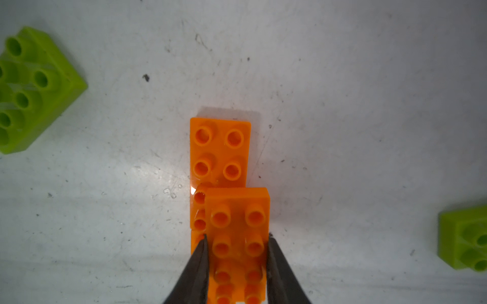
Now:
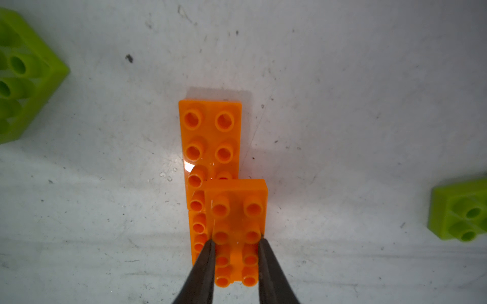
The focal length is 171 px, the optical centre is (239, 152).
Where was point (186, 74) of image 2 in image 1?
[198, 93]
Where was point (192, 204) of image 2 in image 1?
[196, 222]
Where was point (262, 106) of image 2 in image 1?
[270, 126]
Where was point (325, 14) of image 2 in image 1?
[329, 46]
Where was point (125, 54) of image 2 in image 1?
[142, 74]
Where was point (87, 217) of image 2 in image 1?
[82, 234]
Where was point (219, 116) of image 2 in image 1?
[229, 133]
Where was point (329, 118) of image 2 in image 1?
[334, 139]
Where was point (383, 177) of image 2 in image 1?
[389, 201]
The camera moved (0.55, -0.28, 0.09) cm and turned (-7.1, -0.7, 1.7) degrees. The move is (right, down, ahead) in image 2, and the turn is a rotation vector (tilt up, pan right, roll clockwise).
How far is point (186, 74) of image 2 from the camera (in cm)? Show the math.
In image 1: (198, 93)
Lens distortion: small, but non-square pixels can throw off triangulation
Depth ≈ 8.9 cm
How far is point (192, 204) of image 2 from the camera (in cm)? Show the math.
In image 1: (196, 222)
Lens distortion: small
With the camera's turn undone = (196, 222) rotated by (7.1, 0.7, -1.7) degrees = (202, 199)
Parallax in x = 202 - 192 = 10 px
Pixels from centre = 202 - 239 = -37 px
Depth = (focal length * move right - pixels from centre * move ahead) / parallax = (171 * 0.55 - (-37) * 0.09) / 10 = (94.05 - (-3.33)) / 10 = 97.38 / 10 = 9.7 cm
